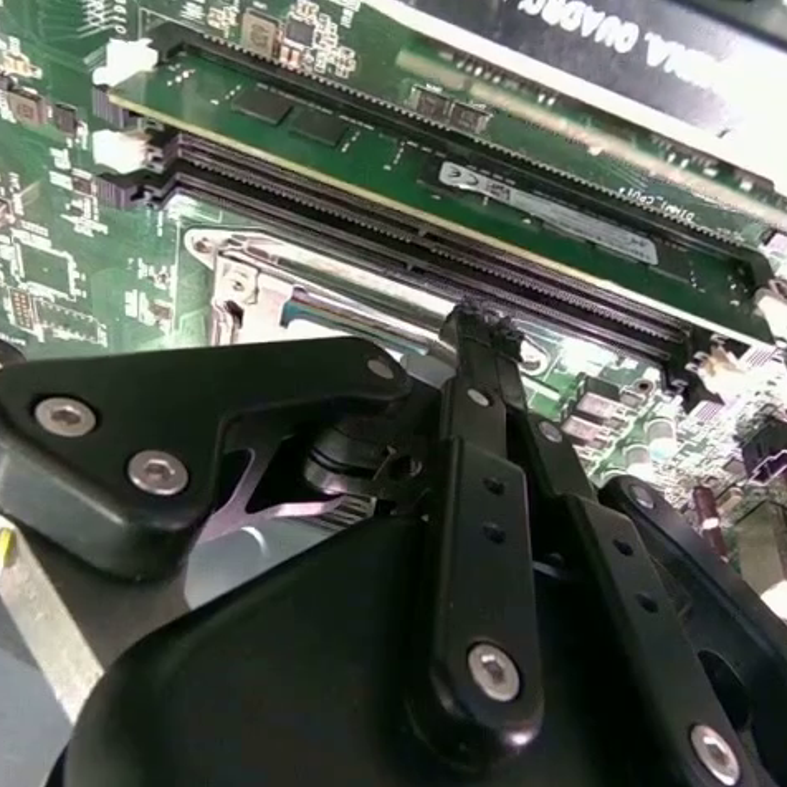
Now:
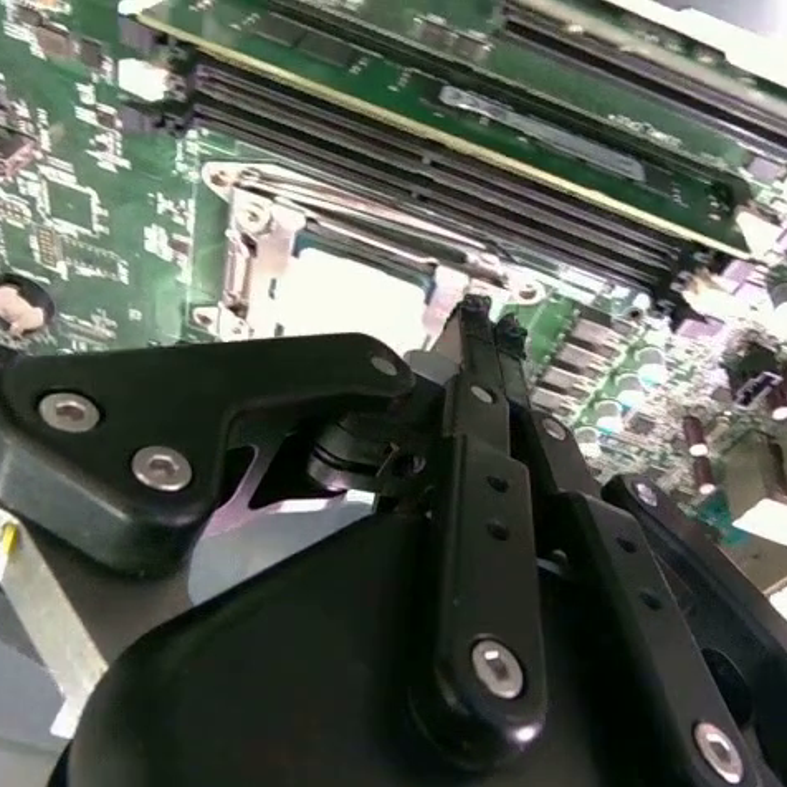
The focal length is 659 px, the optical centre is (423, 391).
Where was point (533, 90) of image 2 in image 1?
[538, 162]
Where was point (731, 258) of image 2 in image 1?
[751, 346]
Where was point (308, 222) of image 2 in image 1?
[297, 292]
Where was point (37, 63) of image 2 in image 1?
[7, 127]
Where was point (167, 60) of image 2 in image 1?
[145, 130]
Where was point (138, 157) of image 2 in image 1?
[116, 223]
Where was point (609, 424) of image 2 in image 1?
hidden
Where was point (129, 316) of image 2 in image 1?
hidden
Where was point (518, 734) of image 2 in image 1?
on the gripper
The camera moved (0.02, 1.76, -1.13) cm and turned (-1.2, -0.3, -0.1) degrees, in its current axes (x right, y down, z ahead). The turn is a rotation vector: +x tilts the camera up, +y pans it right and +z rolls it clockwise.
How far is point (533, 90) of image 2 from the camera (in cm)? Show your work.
Same point in image 1: (538, 162)
Lens distortion: small
With the camera's turn undone = (538, 162) rotated by (1.2, 0.3, 0.1) degrees = (543, 146)
Disparity in y = 146 − 90 = 56 px
Pixels from centre = 146 − 391 = -245 px
Depth = (focal length × move down − pixels from centre × move ahead) ÷ disparity = (659 × 1.76 − (-245) × (-1.13)) ÷ 56 = (1159.84 − 276.85) ÷ 56 = 882.99 ÷ 56 = 15.8 cm
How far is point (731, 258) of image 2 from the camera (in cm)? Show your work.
Same point in image 1: (751, 346)
Lens distortion: small
With the camera's turn undone = (751, 346) rotated by (1.2, 0.3, 0.1) degrees = (756, 333)
Disparity in y = 333 − 258 = 75 px
Pixels from centre = 333 − 391 = -58 px
Depth = (focal length × move down − pixels from centre × move ahead) ÷ disparity = (659 × 1.76 − (-58) × (-1.13)) ÷ 75 = (1159.84 − 65.54) ÷ 75 = 1094.3 ÷ 75 = 14.6 cm
